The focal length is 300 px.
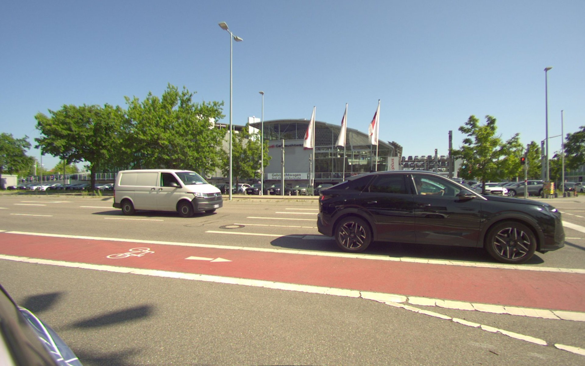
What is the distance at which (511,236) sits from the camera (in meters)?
5.23

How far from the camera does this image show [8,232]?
31.1ft

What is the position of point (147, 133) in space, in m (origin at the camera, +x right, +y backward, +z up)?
(-14.85, -32.11, 5.00)

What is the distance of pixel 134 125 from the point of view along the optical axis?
1349 inches

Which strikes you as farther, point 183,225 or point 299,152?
point 299,152

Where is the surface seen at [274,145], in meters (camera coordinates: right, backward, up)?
(-2.33, -51.58, 5.98)

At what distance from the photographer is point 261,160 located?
1277 inches

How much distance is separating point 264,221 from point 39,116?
124 feet

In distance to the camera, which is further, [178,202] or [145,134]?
[145,134]

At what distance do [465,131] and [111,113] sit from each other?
38757 millimetres

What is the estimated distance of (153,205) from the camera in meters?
12.5

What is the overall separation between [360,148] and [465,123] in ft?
73.0

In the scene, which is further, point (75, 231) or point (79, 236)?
point (75, 231)

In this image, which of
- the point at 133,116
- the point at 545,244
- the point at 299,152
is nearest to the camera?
the point at 545,244

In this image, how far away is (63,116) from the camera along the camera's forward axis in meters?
37.5

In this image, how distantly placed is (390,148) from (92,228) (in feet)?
134

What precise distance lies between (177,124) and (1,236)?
27582 millimetres

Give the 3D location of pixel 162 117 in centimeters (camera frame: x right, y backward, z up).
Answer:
(-1350, -3266, 667)

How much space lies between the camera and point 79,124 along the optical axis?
3964 cm

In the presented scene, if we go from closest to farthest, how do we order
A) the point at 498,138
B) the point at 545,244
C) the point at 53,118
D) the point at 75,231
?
the point at 545,244 < the point at 75,231 < the point at 498,138 < the point at 53,118

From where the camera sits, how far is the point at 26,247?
7341 mm

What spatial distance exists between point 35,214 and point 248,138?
20.9 metres

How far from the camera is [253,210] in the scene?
584 inches
